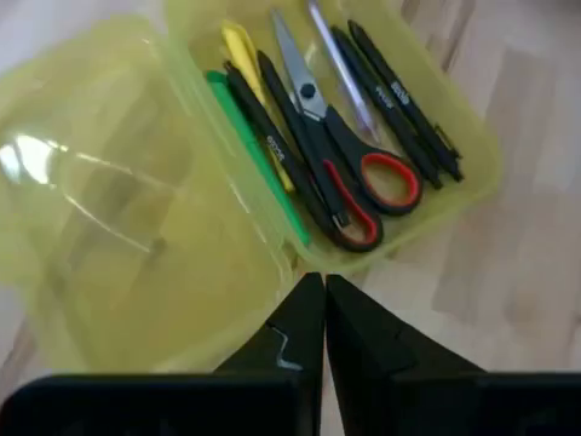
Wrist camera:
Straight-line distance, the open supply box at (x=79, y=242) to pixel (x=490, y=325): 25.9 centimetres.
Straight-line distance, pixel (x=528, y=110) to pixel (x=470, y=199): 8.9 centimetres.
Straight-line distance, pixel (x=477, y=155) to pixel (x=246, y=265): 17.8 centimetres.
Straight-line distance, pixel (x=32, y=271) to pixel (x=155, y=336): 8.5 centimetres.
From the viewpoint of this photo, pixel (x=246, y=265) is 24.2 centimetres away.
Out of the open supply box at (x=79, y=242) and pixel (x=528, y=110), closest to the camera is the open supply box at (x=79, y=242).
